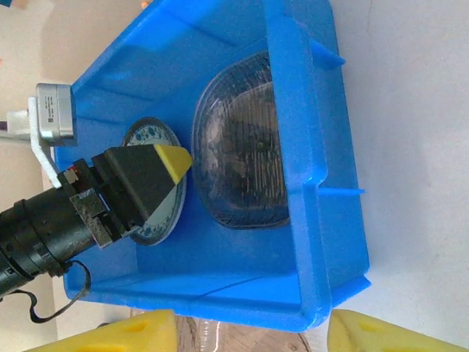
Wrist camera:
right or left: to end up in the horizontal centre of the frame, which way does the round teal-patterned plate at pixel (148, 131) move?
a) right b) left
a) right

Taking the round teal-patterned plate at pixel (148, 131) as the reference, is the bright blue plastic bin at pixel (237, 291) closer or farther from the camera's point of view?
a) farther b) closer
b) closer

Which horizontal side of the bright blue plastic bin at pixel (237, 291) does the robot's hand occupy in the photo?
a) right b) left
a) right

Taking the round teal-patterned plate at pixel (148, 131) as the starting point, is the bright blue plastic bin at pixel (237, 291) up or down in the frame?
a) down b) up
a) down

